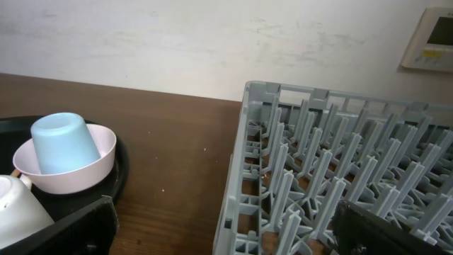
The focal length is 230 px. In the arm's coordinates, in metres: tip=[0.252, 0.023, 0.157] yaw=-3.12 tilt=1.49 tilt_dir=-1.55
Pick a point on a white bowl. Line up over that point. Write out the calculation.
White bowl: pixel (68, 183)
Spot straight below the gripper: below the image
Gap right in the image ≈ -0.185 m
Gap up in the image ≈ 0.144 m
Image right, in the arm's axes = (cos(yaw), sin(yaw)) = (cos(-3.12), sin(-3.12)) = (-1.000, -0.022)
Image up, in the arm's axes = (-sin(yaw), cos(yaw)) = (0.022, -1.000)
Move = gap right × image right + gap up × image up = -0.185 × (-1.000, -0.022) + 0.144 × (0.022, -1.000) = (0.188, -0.140) m
Target = tip + move = (0.252, 0.023) + (0.188, -0.140) = (0.440, -0.117) m
Length of the move = √(0.188² + (-0.140)²) = 0.234 m
Lined up already (within 0.02 m)? 0.234 ≥ 0.02, so no
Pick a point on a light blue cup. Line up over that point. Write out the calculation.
Light blue cup: pixel (65, 146)
Spot straight below the gripper: below the image
Gap right in the image ≈ -0.191 m
Gap up in the image ≈ 0.167 m
Image right, in the arm's axes = (cos(yaw), sin(yaw)) = (cos(-3.12), sin(-3.12)) = (-1.000, -0.022)
Image up, in the arm's axes = (-sin(yaw), cos(yaw)) = (0.022, -1.000)
Move = gap right × image right + gap up × image up = -0.191 × (-1.000, -0.022) + 0.167 × (0.022, -1.000) = (0.195, -0.163) m
Target = tip + move = (0.252, 0.023) + (0.195, -0.163) = (0.447, -0.140) m
Length of the move = √(0.195² + (-0.163)²) = 0.254 m
Lined up already (within 0.02 m)? 0.254 ≥ 0.02, so no
